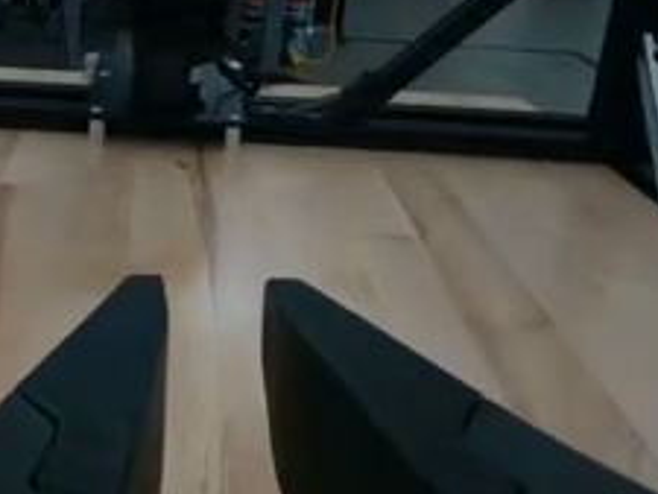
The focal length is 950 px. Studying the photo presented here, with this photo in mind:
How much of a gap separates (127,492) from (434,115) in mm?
769

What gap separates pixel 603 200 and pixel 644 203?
0.030 m

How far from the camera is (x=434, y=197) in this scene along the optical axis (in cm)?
69.6

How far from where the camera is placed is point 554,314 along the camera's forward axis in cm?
55.7

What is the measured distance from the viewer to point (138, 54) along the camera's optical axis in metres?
0.716

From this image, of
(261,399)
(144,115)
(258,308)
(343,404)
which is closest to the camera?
(343,404)

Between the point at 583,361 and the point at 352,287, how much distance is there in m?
0.123

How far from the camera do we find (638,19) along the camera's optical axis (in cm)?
76.7

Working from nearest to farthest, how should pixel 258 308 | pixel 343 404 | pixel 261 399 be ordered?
pixel 343 404, pixel 261 399, pixel 258 308

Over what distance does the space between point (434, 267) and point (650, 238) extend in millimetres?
171

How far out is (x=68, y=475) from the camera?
62 millimetres

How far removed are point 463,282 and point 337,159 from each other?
0.208 meters

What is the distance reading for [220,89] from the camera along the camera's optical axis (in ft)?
2.530

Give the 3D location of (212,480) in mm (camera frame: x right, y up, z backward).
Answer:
(-47, -92, -379)

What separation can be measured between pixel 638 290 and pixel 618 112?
9.45 inches

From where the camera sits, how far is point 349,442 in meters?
0.079

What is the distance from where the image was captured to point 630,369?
0.511 metres

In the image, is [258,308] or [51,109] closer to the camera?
[258,308]

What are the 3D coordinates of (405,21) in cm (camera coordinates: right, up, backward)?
(39.0, 121.1, -517.3)

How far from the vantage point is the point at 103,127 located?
723 millimetres

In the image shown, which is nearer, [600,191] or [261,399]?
[261,399]

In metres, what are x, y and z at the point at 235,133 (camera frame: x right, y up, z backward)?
(-0.074, 0.089, -0.736)
